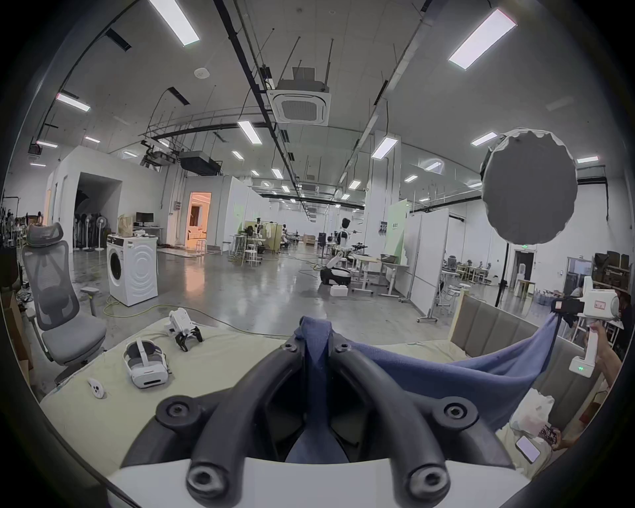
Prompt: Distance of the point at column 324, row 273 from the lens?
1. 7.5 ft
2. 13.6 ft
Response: 2. 13.6 ft

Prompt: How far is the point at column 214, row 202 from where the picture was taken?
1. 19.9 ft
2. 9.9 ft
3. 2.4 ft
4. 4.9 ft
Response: 1. 19.9 ft

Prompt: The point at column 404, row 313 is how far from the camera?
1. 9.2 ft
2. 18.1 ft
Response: 1. 9.2 ft

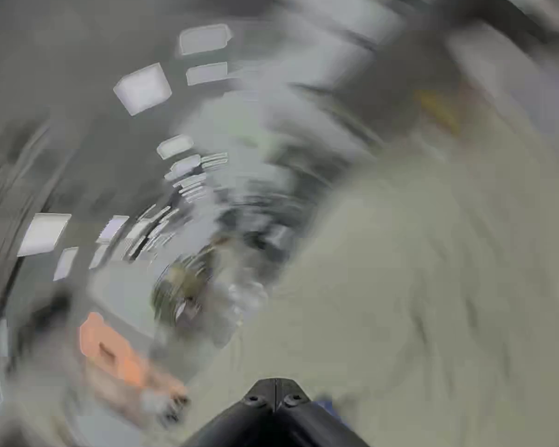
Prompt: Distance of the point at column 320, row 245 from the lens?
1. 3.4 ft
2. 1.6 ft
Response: 1. 3.4 ft

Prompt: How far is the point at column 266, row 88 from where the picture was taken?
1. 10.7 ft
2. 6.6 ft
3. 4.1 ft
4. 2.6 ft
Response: 1. 10.7 ft

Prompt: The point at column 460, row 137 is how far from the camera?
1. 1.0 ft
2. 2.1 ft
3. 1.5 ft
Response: 2. 2.1 ft

